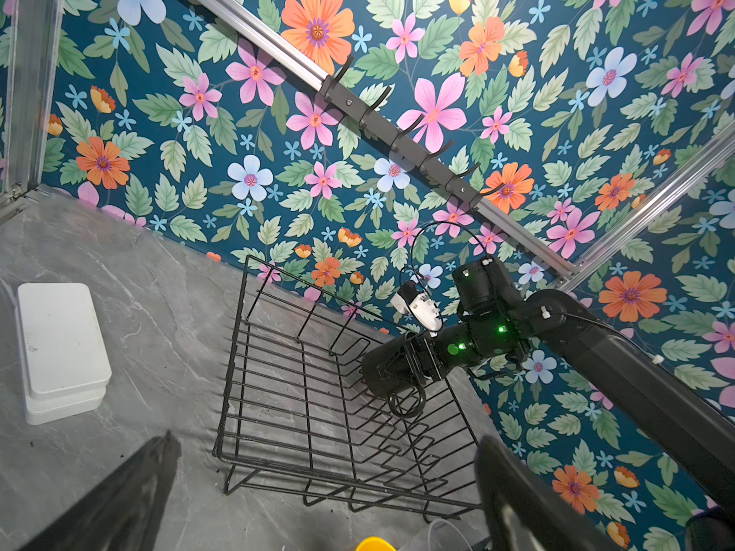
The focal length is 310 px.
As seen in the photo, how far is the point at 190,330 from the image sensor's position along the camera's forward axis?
0.468m

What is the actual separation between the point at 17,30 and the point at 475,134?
768 millimetres

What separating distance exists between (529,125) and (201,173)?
2.184 feet

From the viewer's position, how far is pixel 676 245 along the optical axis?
0.810 m

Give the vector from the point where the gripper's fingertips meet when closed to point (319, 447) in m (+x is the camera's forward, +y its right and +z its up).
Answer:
(0.379, -0.064, -0.200)

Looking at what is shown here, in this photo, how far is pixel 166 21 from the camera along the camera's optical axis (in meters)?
0.442

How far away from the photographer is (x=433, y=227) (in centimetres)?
77.4

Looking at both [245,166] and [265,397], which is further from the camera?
[245,166]

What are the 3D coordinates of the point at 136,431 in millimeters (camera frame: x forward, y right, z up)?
(324, -271, -171)

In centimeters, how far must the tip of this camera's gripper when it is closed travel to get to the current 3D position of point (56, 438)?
37.0

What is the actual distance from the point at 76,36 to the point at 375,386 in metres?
0.696

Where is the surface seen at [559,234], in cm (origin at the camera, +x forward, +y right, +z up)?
(86.6, 48.0, 9.7)

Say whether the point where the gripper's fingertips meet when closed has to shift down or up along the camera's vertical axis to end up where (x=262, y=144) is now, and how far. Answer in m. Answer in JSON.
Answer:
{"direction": "up", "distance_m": 0.287}

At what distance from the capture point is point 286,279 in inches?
29.06

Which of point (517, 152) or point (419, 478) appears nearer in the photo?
point (419, 478)

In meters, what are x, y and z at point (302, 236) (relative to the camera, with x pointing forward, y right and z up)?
(0.695, -0.153, 0.084)

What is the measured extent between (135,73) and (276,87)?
22.9cm

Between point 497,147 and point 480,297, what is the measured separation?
0.378 m

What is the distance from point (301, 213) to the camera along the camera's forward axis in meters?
0.666

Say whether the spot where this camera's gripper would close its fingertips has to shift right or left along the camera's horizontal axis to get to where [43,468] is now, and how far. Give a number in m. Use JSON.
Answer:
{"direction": "left", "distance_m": 0.297}

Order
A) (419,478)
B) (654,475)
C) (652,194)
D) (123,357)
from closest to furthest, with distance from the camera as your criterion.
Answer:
(123,357)
(419,478)
(654,475)
(652,194)

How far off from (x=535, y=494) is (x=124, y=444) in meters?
0.410

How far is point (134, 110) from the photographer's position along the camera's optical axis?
48.6cm

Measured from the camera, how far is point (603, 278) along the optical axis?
2.929 ft

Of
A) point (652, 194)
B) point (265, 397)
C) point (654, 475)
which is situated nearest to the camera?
point (265, 397)

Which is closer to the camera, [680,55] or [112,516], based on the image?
[112,516]

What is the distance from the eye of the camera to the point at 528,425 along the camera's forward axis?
2.921 ft
